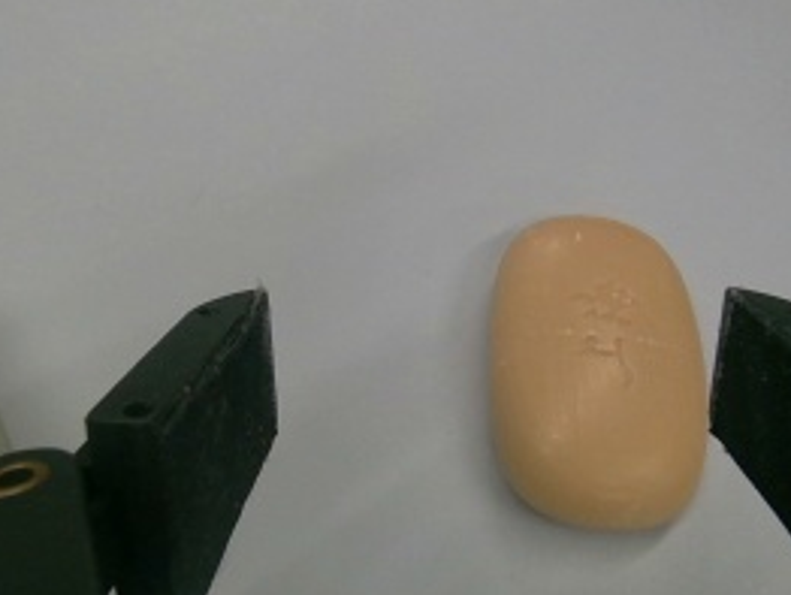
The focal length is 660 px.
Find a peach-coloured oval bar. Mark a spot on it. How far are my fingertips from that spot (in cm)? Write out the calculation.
Where the fingertips would meet: pixel (481, 336), depth ≈ 11.4 cm
Peach-coloured oval bar: pixel (602, 369), depth ≈ 16.4 cm
Ahead = object depth - fingertip depth = 16.4 - 11.4 = 5.0 cm
Right of the fingertips ≈ 3.5 cm
Down from the fingertips ≈ 1.2 cm
Distance = √(ahead² + right² + down²) = √(5.0² + 3.5² + 1.2²) = 6.2 cm
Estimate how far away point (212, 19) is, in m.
0.266
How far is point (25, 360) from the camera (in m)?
0.181
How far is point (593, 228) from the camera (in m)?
0.193
